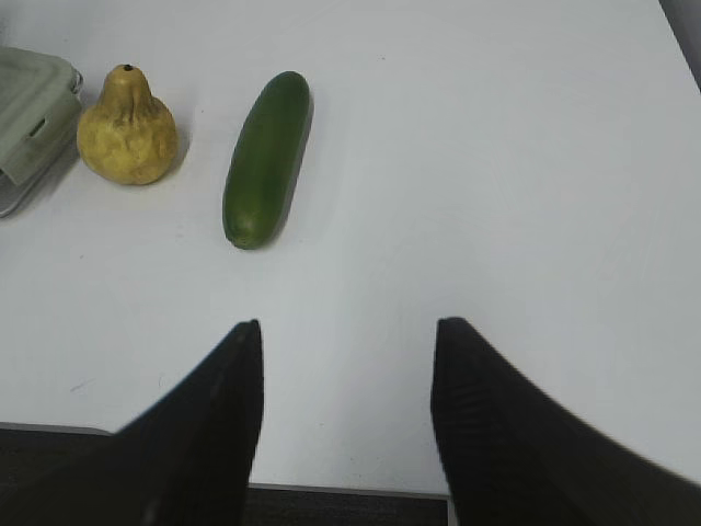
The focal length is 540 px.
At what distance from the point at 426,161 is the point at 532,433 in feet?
1.302

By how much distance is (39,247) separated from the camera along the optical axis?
0.410 metres

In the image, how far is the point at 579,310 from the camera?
383 mm

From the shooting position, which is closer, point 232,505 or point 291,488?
point 232,505

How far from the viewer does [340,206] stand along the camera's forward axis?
0.433 meters

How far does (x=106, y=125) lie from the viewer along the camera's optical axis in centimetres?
39.8

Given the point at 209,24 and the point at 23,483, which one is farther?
the point at 209,24

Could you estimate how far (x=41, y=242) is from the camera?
413 millimetres

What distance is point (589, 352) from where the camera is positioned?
1.203 ft

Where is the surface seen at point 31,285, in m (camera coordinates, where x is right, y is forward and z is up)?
(-0.233, 0.393, -0.031)

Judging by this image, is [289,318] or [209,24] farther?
[209,24]

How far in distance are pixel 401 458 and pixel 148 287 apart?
0.214m

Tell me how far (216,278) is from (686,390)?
328 mm

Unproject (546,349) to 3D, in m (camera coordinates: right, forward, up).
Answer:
(0.131, 0.368, -0.072)

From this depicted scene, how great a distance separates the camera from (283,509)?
0.319 metres

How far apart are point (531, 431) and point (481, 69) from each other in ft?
1.628

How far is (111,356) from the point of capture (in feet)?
1.194

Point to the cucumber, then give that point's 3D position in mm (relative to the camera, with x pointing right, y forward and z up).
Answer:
[265,158], at (-66, 406, 64)
